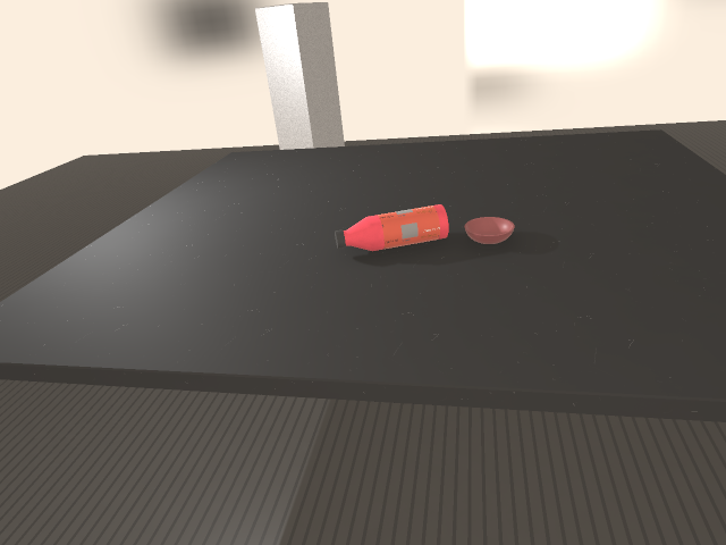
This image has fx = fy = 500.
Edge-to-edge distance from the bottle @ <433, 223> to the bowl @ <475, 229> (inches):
1.1 in
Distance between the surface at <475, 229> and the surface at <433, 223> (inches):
3.4 in
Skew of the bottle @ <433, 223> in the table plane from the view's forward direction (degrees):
81°
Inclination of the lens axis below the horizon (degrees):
28°
